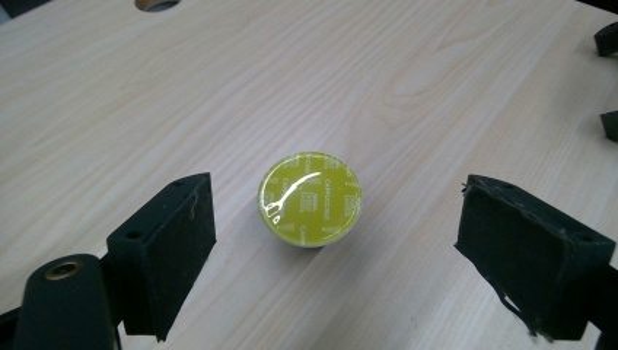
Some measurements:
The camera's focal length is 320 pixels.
closer: the spot at pixel (333, 331) or the spot at pixel (579, 231) - The spot at pixel (579, 231)
farther one between the spot at pixel (83, 168) and the spot at pixel (255, 48) - The spot at pixel (255, 48)
depth to the spot at pixel (483, 296) - 16.9 cm
